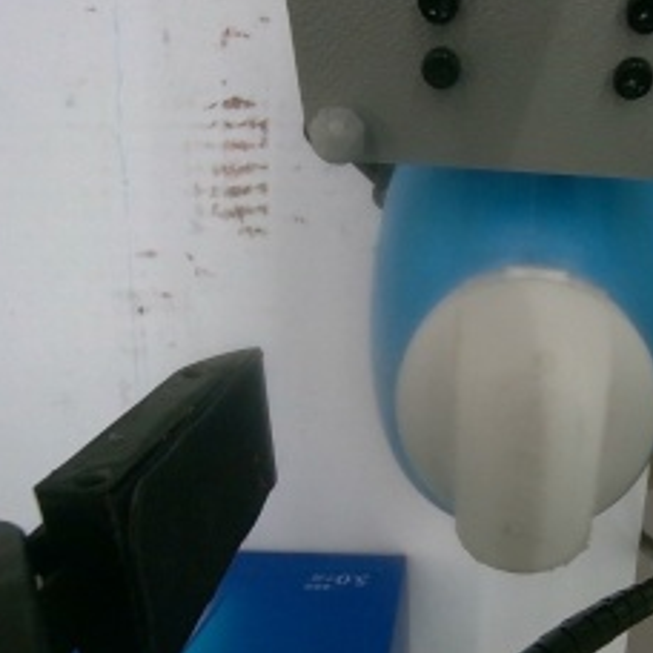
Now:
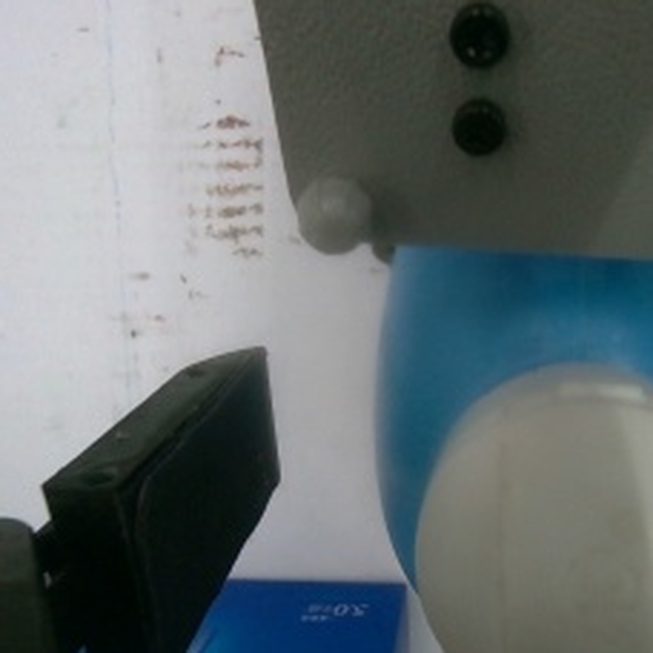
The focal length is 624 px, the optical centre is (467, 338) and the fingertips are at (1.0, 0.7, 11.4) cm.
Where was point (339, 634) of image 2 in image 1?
[341, 602]
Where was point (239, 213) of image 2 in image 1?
[244, 192]
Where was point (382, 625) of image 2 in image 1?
[383, 595]
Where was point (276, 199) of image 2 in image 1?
[280, 178]
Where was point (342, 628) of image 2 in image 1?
[344, 597]
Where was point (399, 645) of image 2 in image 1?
[400, 613]
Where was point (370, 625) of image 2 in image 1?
[372, 595]
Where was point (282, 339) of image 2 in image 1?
[286, 317]
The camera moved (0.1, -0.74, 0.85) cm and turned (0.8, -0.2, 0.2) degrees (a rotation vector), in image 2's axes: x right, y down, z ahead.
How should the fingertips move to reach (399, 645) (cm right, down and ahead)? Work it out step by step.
Match in image 1: (400, 613)
Lens distortion: small
With the camera's turn undone = (400, 613) rotated by (-0.8, 0.2, -0.2) degrees = (403, 624)
Disparity in y = 624 - 645 = -21 px
Pixels from centre = 624 - 338 = 286 px
Depth = (focal length * move down - pixels from centre * move ahead) / disparity = (624 * (-0.74) - 286 * 0.85) / (-21) = (-461.76 - 243.1) / (-21) = -704.86 / (-21) = 33.6 cm
Right of the camera ≈ -3.7 cm
Down from the camera ≈ 16.7 cm
Offset = (right, down, depth) - fingertips = (-3.7, 16.7, 33.6) - (1.0, 0.7, 11.4) = (-4.7, 16.0, 22.2) cm
Between the fingers? no
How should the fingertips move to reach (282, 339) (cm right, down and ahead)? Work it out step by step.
Match in image 1: (286, 317)
Lens distortion: small
With the camera's turn undone = (286, 317) rotated by (-0.8, 0.2, -0.2) degrees = (288, 326)
Disparity in y = 326 - 339 = -13 px
Pixels from centre = 326 - 338 = -12 px
Depth = (focal length * move down - pixels from centre * move ahead) / disparity = (624 * (-0.74) - (-12) * 0.85) / (-13) = (-461.76 - (-10.2)) / (-13) = -451.56 / (-13) = 34.7 cm
Right of the camera = (x - centre x) * depth / focal length = (282 - 467) * 34.7 / 624 = -10.3 cm
Down from the camera = (y - centre y) * depth / focal length = (339 - 338) * 34.7 / 624 = 0.1 cm
Offset = (right, down, depth) - fingertips = (-10.3, 0.1, 34.7) - (1.0, 0.7, 11.4) = (-11.3, -0.6, 23.3) cm
Between the fingers? no
